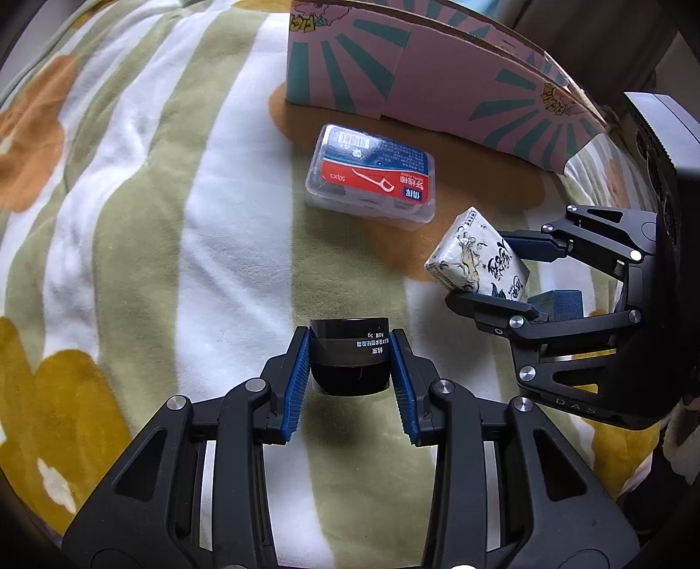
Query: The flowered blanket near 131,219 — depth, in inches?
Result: 5.1 in
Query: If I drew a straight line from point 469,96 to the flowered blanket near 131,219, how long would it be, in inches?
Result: 10.5 in
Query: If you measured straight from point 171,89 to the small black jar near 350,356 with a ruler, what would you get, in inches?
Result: 12.0 in
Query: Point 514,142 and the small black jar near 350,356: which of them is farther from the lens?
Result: Point 514,142
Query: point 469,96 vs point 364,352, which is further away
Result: Point 469,96
